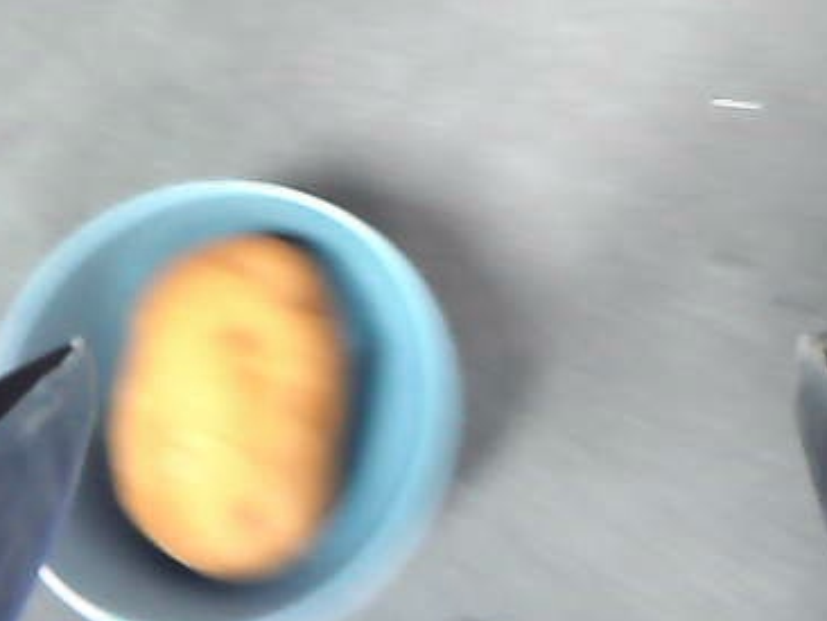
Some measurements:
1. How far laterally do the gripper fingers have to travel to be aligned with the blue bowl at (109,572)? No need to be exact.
1 inch to the left.
